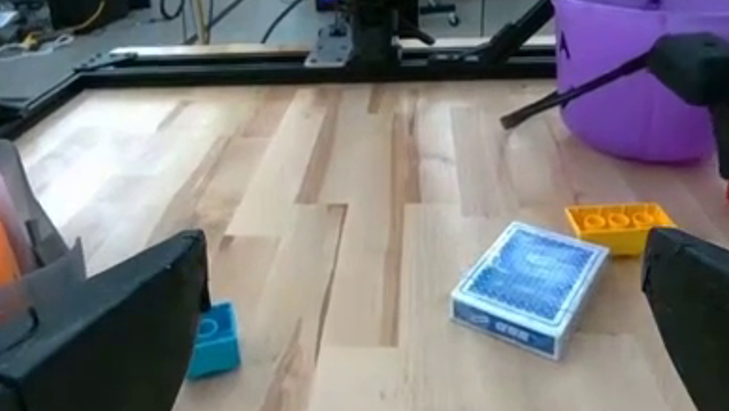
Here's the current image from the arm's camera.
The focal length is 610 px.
### Tapping the purple bucket located at (618,10) on its right edge sends it which way, away from the centre or toward the centre of the image?
toward the centre

### To push the purple bucket located at (618,10) off the farther of the photo's left and right edges, which side of it do I poke, left or right?
right

### Which half of the picture (left or right) would you mask so that the blue brick located at (215,342) stays visible?
right

